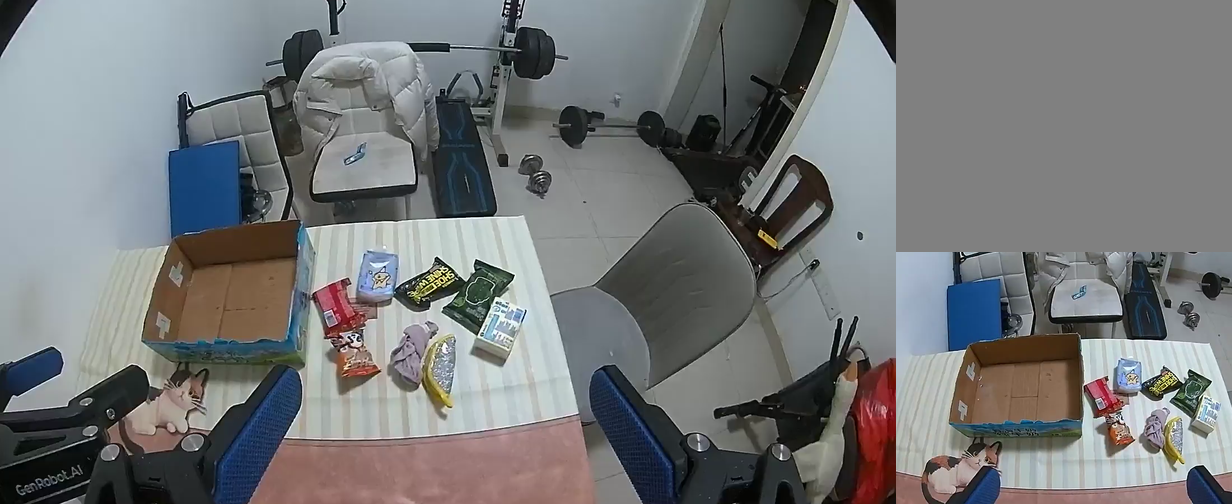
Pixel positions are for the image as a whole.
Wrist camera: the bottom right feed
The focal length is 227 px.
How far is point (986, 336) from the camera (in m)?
1.008
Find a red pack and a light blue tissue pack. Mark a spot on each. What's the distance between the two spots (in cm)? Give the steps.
Red pack: pixel (1101, 396), depth ≈ 60.5 cm
Light blue tissue pack: pixel (1129, 376), depth ≈ 64.0 cm
Offset in the image plane ≈ 9.9 cm
Depth offset = 64.0 - 60.5 = 3.5 cm
Straight-line distance = √(offset in the image plane² + depth offset²) = √(9.9² + 3.5²) = 10.5 cm
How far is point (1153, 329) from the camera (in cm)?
160.1
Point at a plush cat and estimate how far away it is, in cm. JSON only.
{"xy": [962, 468], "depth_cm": 52.5}
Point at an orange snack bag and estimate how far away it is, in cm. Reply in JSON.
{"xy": [1120, 433], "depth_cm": 54.3}
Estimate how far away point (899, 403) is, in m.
0.601
